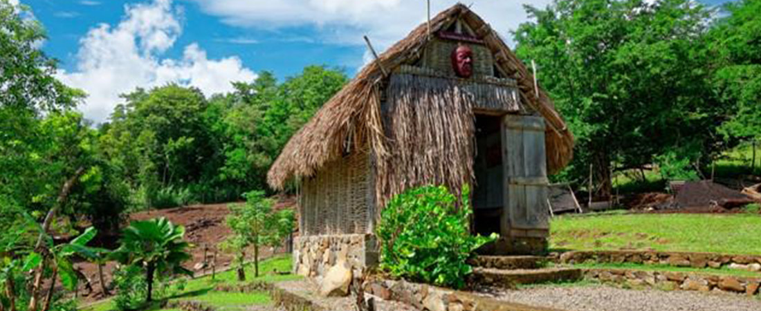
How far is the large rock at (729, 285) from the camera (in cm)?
684.0
